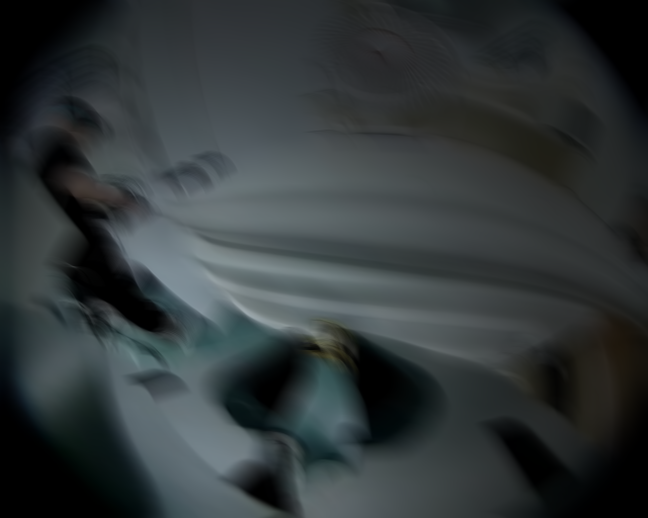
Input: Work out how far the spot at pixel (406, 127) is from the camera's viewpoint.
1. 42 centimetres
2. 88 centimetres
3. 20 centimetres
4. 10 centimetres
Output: 3.
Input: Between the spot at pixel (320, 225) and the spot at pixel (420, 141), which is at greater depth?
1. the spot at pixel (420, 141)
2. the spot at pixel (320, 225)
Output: 1.
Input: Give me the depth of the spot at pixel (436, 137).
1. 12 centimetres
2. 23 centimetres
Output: 1.
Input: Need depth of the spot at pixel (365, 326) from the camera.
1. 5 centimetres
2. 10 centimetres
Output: 2.
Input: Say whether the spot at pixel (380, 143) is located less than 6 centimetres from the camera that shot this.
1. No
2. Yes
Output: 1.
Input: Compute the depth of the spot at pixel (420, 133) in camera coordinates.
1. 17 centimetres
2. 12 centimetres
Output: 2.
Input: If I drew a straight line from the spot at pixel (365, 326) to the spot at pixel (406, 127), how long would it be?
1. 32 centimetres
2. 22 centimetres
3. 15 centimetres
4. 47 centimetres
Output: 1.
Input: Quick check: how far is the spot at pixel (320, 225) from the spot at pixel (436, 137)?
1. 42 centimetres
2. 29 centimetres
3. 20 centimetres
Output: 3.
